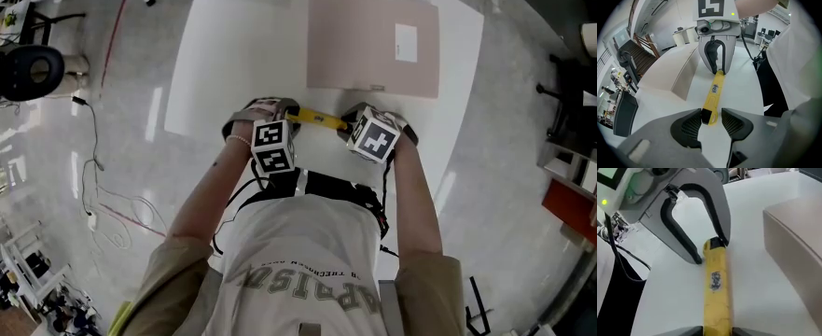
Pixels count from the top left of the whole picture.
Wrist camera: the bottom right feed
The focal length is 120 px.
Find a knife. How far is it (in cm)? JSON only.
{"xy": [717, 300], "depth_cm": 12.1}
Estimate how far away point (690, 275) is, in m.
0.18
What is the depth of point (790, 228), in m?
0.09
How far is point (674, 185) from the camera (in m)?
0.12
